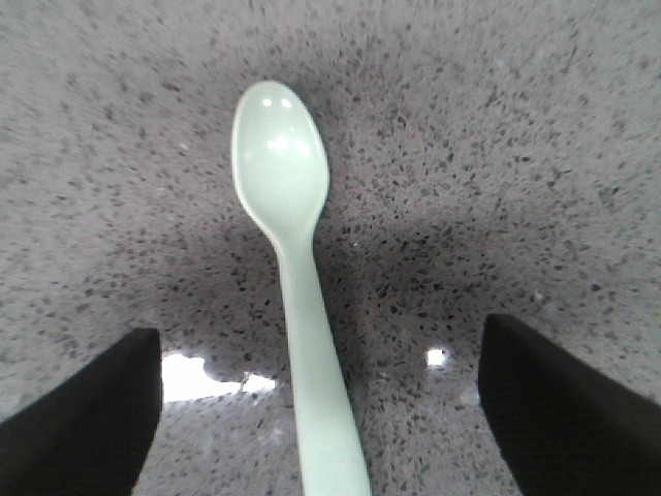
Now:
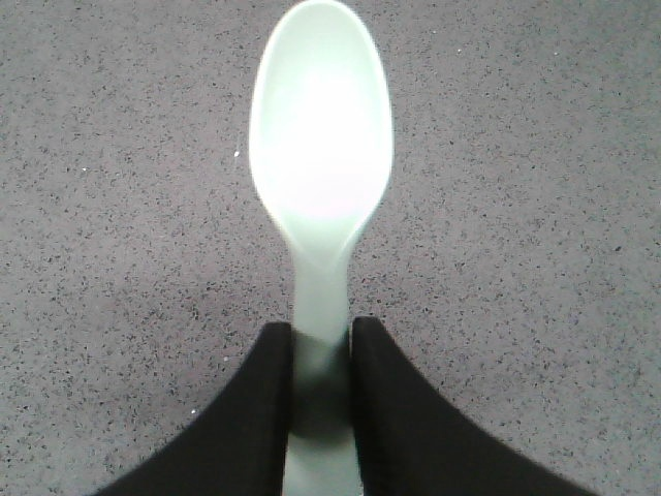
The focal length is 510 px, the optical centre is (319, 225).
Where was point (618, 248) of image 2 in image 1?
out of view
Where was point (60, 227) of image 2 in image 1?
out of view
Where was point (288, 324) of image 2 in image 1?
on the gripper
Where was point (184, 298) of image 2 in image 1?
[46, 315]
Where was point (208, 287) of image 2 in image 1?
[90, 290]
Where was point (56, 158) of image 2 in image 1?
out of view
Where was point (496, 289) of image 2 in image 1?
out of view
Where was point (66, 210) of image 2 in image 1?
out of view
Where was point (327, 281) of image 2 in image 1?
moved
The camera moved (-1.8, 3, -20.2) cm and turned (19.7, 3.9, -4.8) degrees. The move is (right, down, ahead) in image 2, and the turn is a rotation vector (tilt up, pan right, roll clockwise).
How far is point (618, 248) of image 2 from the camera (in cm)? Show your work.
In image 1: out of view, so can't triangulate
Depth ≈ 39.9 cm
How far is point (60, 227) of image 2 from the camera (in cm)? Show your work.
In image 1: out of view, so can't triangulate
Depth ≈ 36.6 cm
